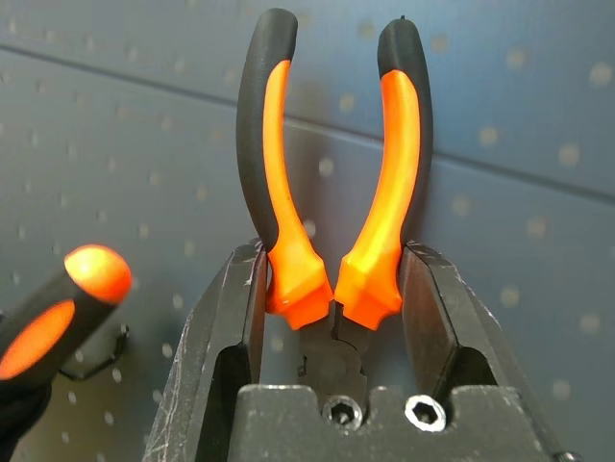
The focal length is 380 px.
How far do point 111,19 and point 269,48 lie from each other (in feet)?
0.35

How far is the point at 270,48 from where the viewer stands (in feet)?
0.39

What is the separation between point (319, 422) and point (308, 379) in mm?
77

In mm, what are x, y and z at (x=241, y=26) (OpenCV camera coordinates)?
(-26, -83, 159)

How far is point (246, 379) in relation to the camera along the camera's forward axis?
3.63 inches

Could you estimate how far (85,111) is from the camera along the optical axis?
0.607 feet

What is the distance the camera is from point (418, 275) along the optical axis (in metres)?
0.12

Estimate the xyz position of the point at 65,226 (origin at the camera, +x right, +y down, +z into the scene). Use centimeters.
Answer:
(-12.2, 0.0, 19.4)

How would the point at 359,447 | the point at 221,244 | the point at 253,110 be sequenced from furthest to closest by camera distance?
the point at 221,244, the point at 253,110, the point at 359,447

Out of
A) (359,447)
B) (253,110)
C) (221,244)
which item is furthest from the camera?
(221,244)

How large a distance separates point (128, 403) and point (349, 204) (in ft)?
0.49

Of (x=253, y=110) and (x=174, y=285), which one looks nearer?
(x=253, y=110)

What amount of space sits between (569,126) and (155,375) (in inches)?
7.85

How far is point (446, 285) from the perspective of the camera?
0.354ft

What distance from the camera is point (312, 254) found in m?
0.13

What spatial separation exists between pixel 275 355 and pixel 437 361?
0.08 m

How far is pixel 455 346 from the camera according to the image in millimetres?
90

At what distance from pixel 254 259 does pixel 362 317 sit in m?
0.04

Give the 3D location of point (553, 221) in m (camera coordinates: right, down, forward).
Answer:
(0.084, -0.002, 0.127)

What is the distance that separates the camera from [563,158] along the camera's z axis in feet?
0.41

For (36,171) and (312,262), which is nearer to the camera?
(312,262)

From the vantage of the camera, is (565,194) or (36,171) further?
(36,171)

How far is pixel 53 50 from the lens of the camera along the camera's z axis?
0.622 feet
